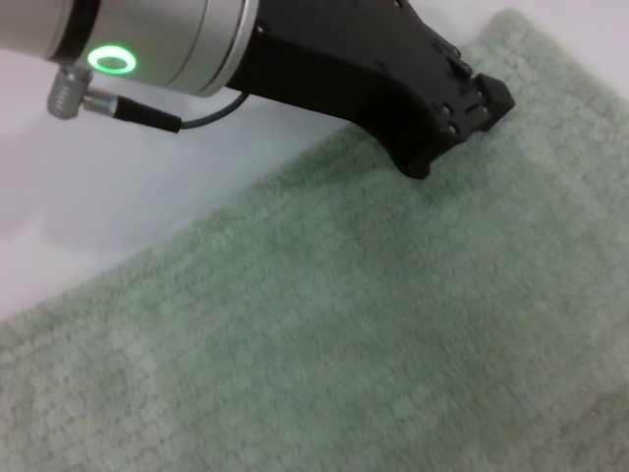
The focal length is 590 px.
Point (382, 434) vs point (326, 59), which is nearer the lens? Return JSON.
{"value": "point (326, 59)"}
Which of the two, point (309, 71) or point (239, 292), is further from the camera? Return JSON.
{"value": "point (239, 292)"}
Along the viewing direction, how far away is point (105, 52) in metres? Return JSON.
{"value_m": 0.164}
